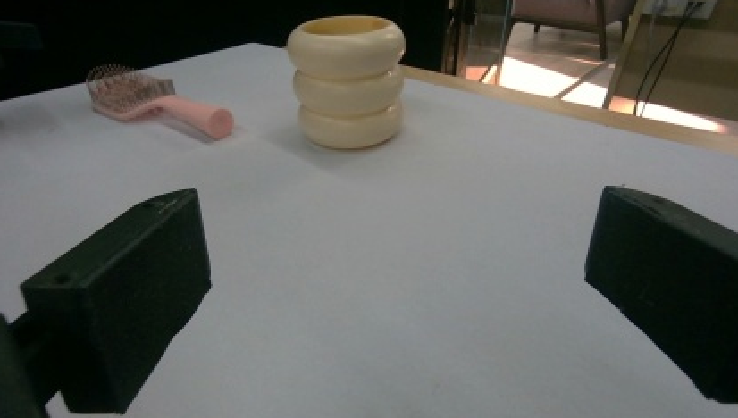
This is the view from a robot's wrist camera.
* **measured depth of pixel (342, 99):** 32.8 cm.
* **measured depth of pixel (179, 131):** 40.9 cm.
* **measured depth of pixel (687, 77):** 121.4 cm.
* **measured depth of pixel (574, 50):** 303.4 cm.
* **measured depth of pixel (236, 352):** 19.2 cm.
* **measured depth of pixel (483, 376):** 17.7 cm.
